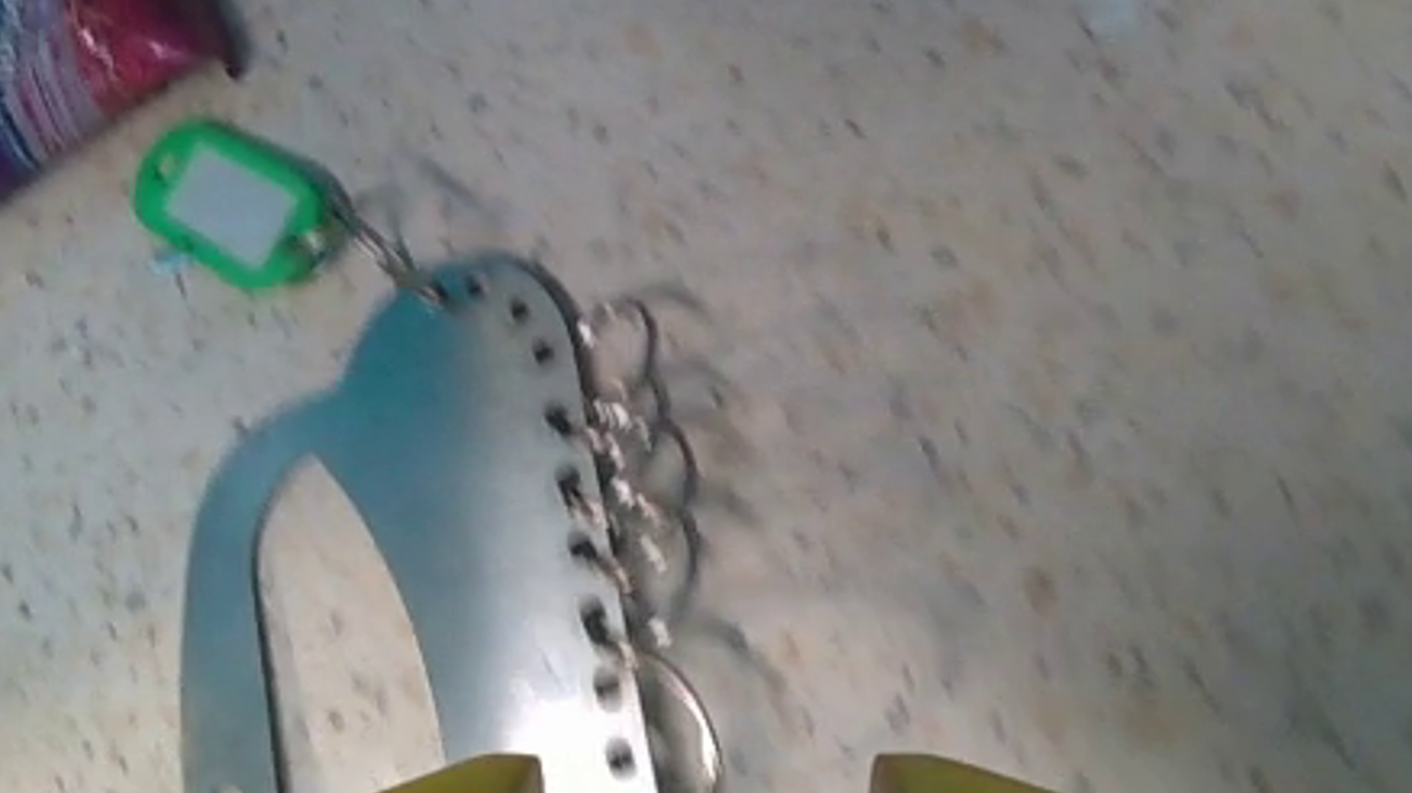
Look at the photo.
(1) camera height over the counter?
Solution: 17.0 cm
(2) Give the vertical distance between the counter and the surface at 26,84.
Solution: 2.0 cm
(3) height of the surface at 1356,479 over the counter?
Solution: 0.0 cm
